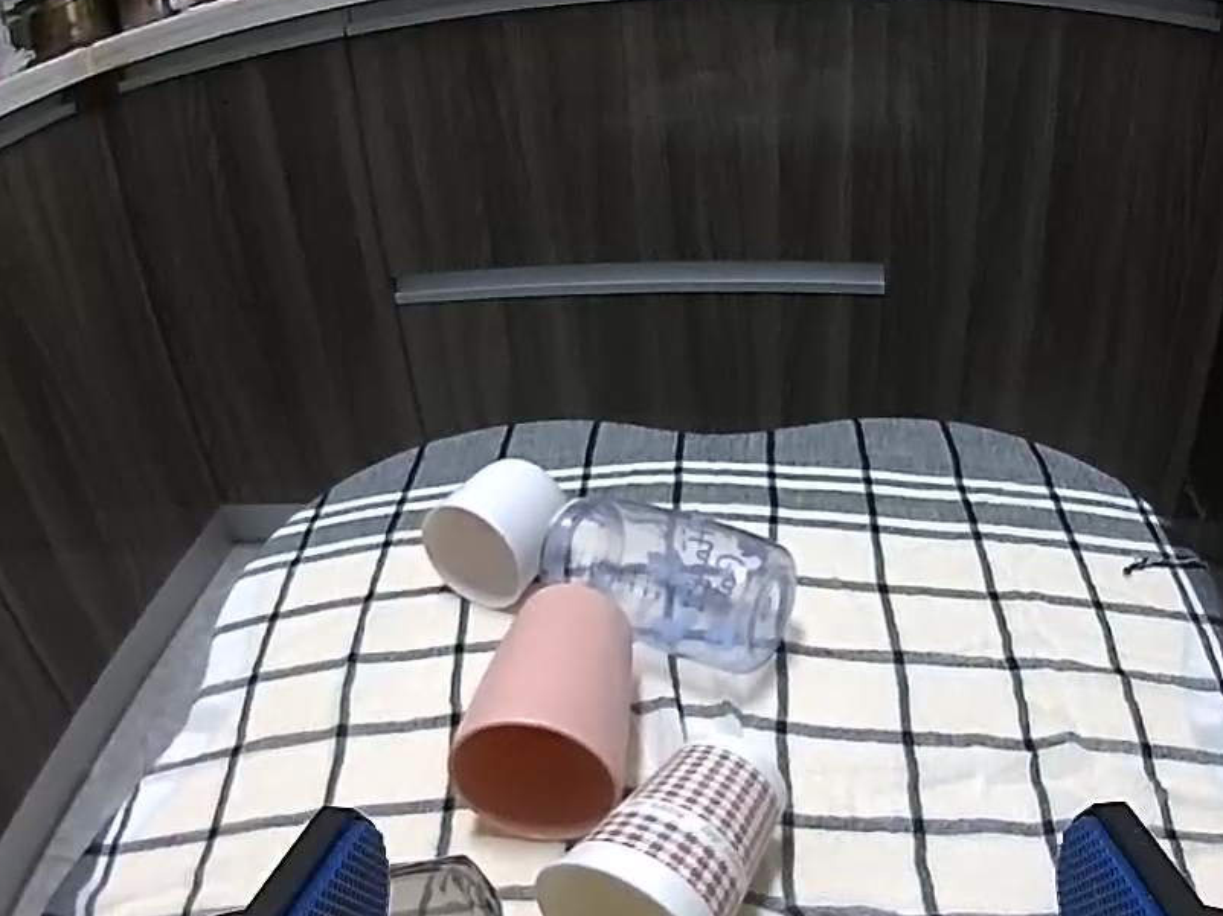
<question>Point to a plaid cup. If it isn't there, say "can't see it".</question>
<answer>(680, 852)</answer>
<question>Point to the checked cloth, then give the depth in mm. If it isn't there, say "can't see it".</question>
<answer>(1014, 765), 425 mm</answer>
<question>The white cup at (496, 534): how wide? Tell me briefly. If it isn't there, say "can't see it".</question>
<answer>About 88 mm across.</answer>
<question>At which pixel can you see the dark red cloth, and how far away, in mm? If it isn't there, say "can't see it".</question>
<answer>can't see it</answer>
